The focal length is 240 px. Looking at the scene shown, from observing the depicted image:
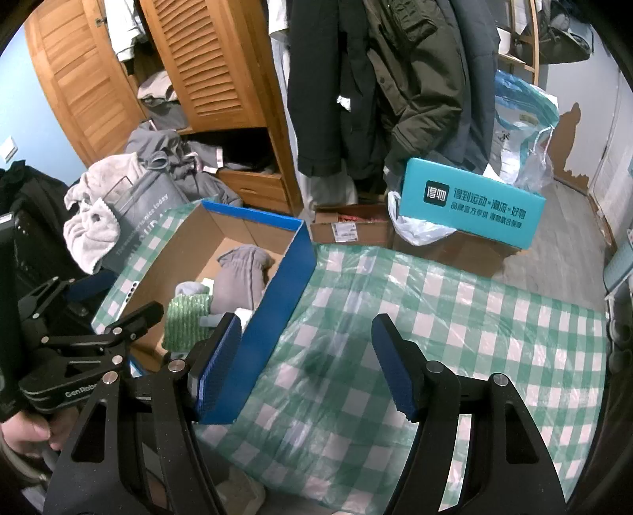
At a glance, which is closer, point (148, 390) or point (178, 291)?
point (148, 390)

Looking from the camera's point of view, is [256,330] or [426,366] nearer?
[426,366]

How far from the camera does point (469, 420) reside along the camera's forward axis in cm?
22.8

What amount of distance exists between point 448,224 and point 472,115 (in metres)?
0.247

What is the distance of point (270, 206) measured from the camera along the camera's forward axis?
1.007 meters

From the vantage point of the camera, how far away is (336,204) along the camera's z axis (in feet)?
2.830

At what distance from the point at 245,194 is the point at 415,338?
2.978 ft

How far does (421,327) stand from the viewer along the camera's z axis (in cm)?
32.4

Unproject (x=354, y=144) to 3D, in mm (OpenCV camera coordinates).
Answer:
(113, -264, 527)

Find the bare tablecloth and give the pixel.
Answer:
(455, 316)

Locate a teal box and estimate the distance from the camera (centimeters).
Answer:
(470, 202), 41.6 centimeters

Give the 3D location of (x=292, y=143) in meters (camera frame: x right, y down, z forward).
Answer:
(-0.042, -0.335, 0.672)

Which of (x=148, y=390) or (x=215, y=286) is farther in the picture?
(x=215, y=286)

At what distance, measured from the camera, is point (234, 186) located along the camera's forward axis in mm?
1002

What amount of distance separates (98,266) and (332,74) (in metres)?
0.716

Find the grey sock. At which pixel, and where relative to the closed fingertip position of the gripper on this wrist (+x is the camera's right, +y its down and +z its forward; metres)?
(241, 277), offset (-0.103, -0.003, 0.245)

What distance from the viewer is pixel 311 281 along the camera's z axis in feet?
1.351

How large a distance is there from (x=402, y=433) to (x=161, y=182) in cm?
79.0

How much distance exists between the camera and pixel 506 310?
0.292 metres

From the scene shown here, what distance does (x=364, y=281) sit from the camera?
0.371 metres
